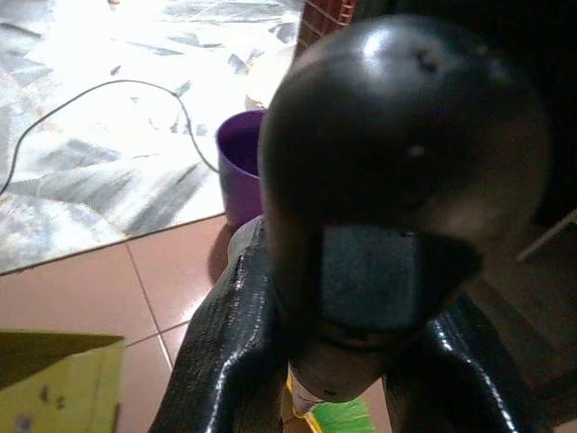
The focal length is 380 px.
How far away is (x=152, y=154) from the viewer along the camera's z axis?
1.217 metres

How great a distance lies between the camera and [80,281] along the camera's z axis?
893mm

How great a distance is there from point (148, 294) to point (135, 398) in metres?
0.223

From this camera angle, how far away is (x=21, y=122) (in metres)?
1.207

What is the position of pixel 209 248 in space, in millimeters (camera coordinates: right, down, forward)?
(-210, 85, 1011)

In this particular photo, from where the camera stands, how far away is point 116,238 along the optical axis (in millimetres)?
983

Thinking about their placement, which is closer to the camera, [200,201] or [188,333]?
[188,333]

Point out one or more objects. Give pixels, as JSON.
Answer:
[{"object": "broom", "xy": [347, 422]}]

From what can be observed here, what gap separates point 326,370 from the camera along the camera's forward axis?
6.8 cm

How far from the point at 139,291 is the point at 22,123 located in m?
0.742

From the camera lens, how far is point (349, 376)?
69 millimetres

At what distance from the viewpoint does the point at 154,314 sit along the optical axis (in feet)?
2.866

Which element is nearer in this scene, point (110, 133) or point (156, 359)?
point (156, 359)

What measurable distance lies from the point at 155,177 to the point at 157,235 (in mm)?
225

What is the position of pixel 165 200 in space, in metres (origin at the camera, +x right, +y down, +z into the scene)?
(-0.354, -0.048, 1.096)

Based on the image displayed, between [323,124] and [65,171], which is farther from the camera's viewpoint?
[65,171]

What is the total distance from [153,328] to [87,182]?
50.0 centimetres

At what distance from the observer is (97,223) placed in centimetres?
100.1
